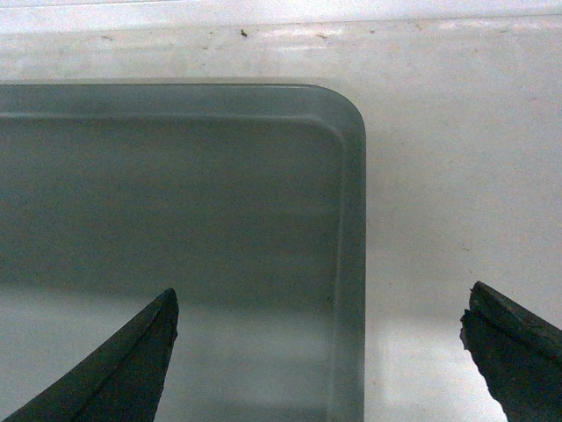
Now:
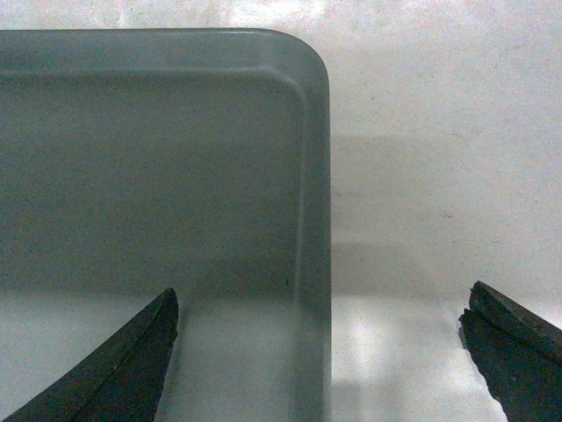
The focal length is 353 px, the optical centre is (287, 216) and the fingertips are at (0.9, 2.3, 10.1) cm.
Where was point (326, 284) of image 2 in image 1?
[361, 294]
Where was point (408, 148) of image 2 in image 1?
[432, 187]
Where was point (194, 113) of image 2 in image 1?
[246, 151]
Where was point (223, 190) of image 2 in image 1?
[266, 214]
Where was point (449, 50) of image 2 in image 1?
[472, 100]
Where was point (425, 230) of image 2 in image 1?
[445, 260]
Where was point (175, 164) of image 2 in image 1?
[224, 191]
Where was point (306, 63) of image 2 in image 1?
[347, 114]
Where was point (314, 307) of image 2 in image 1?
[352, 315]
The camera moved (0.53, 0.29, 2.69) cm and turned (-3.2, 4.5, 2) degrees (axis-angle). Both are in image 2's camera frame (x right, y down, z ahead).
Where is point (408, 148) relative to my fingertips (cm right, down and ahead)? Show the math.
Same point in image 1: (432, 187)
Lens distortion: small
With the camera's turn undone = (432, 187) rotated by (3.2, -4.5, -2) degrees = (400, 164)
Parallax in y = 164 - 148 = 16 px
Pixels from centre = 164 - 216 = -52 px
Depth = (focal length * move down - pixels from centre * move ahead) / parallax = (353 * 0.29 - (-52) * 2.69) / 16 = (102.37 - (-139.88)) / 16 = 242.25 / 16 = 15.1 cm
Right of the camera = (x - centre x) * depth / focal length = (408 - 287) * 15.1 / 353 = 5.2 cm
Down from the camera = (y - centre y) * depth / focal length = (148 - 216) * 15.1 / 353 = -2.9 cm
From the fingertips = (right, down, depth) - fingertips = (5.2, -2.9, 15.1) - (0.9, 2.3, 10.1) = (4.3, -5.2, 5.0) cm
Would the fingertips close on that exact spot? no
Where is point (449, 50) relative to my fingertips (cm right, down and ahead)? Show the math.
Same point in image 1: (472, 100)
Lens distortion: small
With the camera's turn undone = (472, 100) rotated by (3.2, -4.5, -2) degrees = (437, 77)
Parallax in y = 77 - 50 = 27 px
Pixels from centre = 77 - 216 = -139 px
Depth = (focal length * move down - pixels from centre * move ahead) / parallax = (353 * 0.29 - (-139) * 2.69) / 27 = (102.37 - (-373.91)) / 27 = 476.28 / 27 = 17.6 cm
Right of the camera = (x - centre x) * depth / focal length = (449 - 287) * 17.6 / 353 = 8.1 cm
Down from the camera = (y - centre y) * depth / focal length = (50 - 216) * 17.6 / 353 = -8.3 cm
From the fingertips = (right, down, depth) - fingertips = (8.1, -8.3, 17.6) - (0.9, 2.3, 10.1) = (7.2, -10.6, 7.5) cm
Would the fingertips close on that exact spot? no
